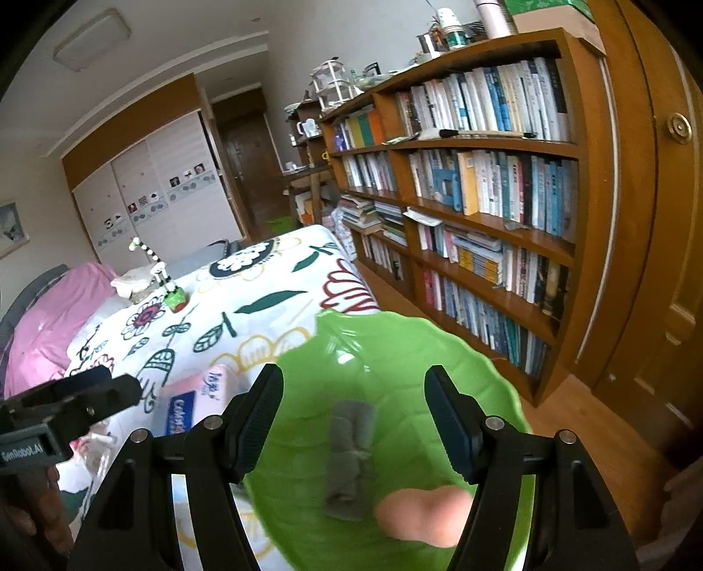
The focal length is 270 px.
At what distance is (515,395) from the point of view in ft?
0.42

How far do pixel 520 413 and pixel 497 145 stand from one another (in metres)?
0.65

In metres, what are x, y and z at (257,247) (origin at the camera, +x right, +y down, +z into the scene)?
(-0.207, -0.111, 0.561)

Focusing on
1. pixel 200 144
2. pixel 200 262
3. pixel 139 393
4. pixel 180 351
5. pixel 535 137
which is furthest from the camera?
pixel 200 144

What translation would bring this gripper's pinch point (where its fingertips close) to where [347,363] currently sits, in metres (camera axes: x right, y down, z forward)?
(-0.005, 0.018, 0.093)

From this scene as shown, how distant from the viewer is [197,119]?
2.50 meters

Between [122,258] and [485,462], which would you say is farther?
[122,258]

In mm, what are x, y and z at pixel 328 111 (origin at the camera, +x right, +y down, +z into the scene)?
(-137, -1108, 1332)

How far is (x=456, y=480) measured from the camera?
0.13 meters

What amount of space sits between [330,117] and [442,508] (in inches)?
67.86

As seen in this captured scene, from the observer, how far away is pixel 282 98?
2.87 metres

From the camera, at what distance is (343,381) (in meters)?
0.22

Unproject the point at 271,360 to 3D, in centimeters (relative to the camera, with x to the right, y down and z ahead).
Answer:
(-8.6, 6.6, 27.4)

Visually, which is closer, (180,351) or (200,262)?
(180,351)

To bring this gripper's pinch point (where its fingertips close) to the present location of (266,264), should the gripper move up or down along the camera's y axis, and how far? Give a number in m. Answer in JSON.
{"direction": "up", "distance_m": 0.099}

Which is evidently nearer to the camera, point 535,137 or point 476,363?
point 476,363

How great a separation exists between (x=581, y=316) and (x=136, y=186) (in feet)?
14.16

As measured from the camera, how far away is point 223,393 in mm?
189

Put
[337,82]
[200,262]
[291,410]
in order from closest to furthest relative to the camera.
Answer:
1. [291,410]
2. [337,82]
3. [200,262]

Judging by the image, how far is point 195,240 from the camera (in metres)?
3.16

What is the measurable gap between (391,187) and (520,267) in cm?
78.2

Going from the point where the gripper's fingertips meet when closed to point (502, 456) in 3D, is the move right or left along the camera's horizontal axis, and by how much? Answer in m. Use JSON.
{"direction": "right", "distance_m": 0.041}

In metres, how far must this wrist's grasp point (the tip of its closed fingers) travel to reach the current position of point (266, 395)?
0.05

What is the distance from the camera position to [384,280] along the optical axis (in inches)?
69.19

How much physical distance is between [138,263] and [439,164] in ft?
12.83

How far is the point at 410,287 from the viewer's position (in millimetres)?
1440
